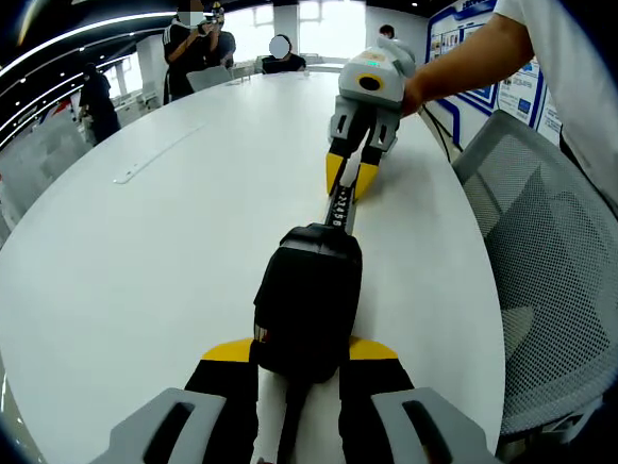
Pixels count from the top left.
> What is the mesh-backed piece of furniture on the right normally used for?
It is normally used for sitting on.
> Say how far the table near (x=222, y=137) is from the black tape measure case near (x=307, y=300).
439 mm
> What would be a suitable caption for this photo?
Two grippers work together on a black object above a white table.
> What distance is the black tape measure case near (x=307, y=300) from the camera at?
84 mm
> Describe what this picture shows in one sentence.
Two grippers hold a black object with a numbered strip over a white table, with a person's arm at the right and several people in the background.
